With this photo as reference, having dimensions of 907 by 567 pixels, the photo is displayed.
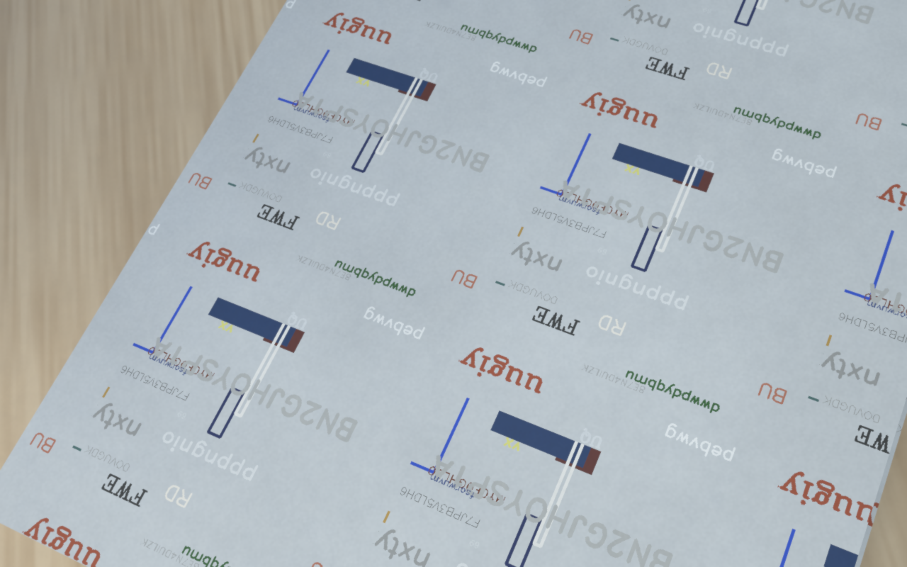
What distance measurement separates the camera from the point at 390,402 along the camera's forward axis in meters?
0.218

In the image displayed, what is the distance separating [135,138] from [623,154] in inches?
5.32

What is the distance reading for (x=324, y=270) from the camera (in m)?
0.232

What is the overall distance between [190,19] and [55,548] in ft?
0.514

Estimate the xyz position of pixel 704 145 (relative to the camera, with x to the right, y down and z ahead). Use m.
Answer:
(0.055, -0.030, 0.234)

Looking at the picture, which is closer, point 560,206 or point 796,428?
point 796,428

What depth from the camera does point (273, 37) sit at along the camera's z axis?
0.853 feet

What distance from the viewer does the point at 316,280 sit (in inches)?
9.11

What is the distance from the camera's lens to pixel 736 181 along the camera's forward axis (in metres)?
0.230

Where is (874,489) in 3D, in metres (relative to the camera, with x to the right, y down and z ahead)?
(0.079, 0.039, 0.200)

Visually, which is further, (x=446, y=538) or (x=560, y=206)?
(x=560, y=206)

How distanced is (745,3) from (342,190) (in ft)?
0.340

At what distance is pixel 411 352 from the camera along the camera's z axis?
8.74 inches

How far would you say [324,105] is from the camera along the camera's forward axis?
0.820 ft

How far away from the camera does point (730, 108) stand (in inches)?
9.35

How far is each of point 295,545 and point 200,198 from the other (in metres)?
0.083

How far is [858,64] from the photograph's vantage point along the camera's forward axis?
239 mm

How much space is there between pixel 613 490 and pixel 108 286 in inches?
5.54

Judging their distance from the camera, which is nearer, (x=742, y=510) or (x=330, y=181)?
(x=742, y=510)

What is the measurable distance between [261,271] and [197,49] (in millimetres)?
95

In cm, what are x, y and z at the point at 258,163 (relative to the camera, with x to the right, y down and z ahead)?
(-4.5, -2.8, 24.5)
